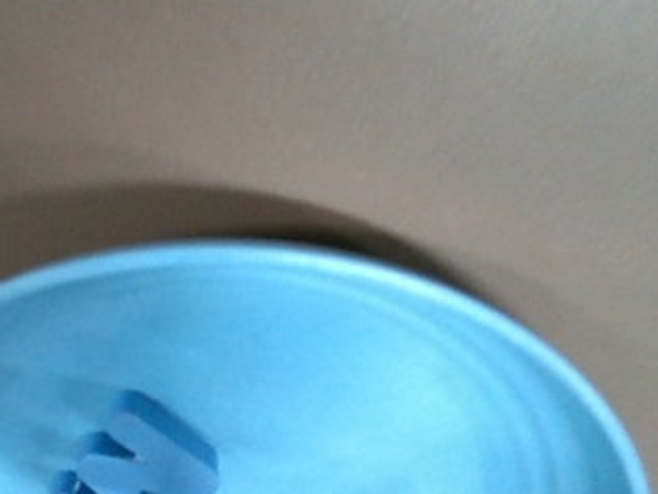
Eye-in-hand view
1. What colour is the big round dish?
Light blue
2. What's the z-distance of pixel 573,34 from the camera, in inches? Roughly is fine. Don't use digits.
Six inches
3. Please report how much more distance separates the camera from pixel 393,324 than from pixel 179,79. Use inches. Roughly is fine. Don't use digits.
One inch
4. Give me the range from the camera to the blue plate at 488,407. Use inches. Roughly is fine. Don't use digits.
Seven inches
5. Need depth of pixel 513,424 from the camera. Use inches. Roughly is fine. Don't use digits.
Seven inches
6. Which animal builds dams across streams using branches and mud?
The beaver
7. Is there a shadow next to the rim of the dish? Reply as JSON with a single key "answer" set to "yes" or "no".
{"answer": "yes"}
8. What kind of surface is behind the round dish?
It is a plain, brownish-grey surface.
